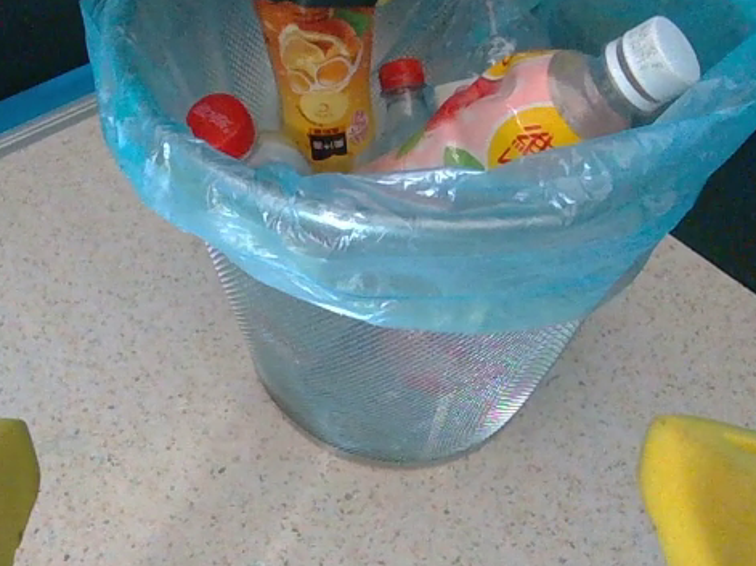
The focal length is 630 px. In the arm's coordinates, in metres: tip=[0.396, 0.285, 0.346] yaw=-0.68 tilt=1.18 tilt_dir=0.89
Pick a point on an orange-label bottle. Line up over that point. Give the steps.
Orange-label bottle: at (317, 80)
Spot straight below the gripper: below the image
Error right in the image ≈ -0.008 m
Error up in the image ≈ 0.221 m
Image right, in the arm's axes = (cos(yaw), sin(yaw)) = (cos(-0.68), sin(-0.68)) = (0.778, -0.629)
Image up, in the arm's axes = (-sin(yaw), cos(yaw)) = (0.629, 0.778)
Move = error right · image right + error up · image up = -0.008 · (0.778, -0.629) + 0.221 · (0.629, 0.778) = (0.133, 0.177) m
New position = tip + move = (0.396, 0.285) + (0.133, 0.177) = (0.529, 0.462) m
Length of the move = √(0.133² + 0.177²) = 0.221 m
Lined up already (within 0.02 m)? 0.221 ≥ 0.02, so no
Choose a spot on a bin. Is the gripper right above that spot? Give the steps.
Bin: at (405, 241)
Spot straight below the gripper: below the image
Error right in the image ≈ 0.022 m
Error up in the image ≈ 0.084 m
Image right, in the arm's axes = (cos(yaw), sin(yaw)) = (cos(-0.68), sin(-0.68)) = (0.778, -0.629)
Image up, in the arm's axes = (-sin(yaw), cos(yaw)) = (0.629, 0.778)
Move = error right · image right + error up · image up = 0.022 · (0.778, -0.629) + 0.084 · (0.629, 0.778) = (0.070, 0.052) m
New position = tip + move = (0.396, 0.285) + (0.070, 0.052) = (0.466, 0.337) m
Length of the move = √(0.070² + 0.052²) = 0.087 m
Lined up (within 0.02 m)? 0.087 ≥ 0.02, so no
